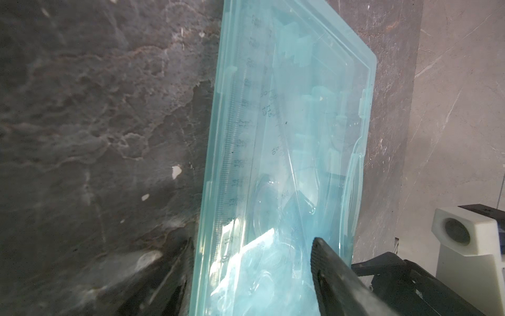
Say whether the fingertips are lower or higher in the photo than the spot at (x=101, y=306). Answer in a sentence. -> The fingertips are higher in the photo.
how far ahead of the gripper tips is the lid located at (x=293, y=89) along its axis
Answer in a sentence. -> The lid located at (x=293, y=89) lies ahead of the gripper tips, along the gripper axis, by 7.5 cm.
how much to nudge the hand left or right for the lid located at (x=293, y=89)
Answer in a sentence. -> The left/right gap between the gripper fingers and the lid located at (x=293, y=89) measures 3.1 cm to the right.
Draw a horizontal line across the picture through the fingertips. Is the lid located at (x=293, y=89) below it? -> No.
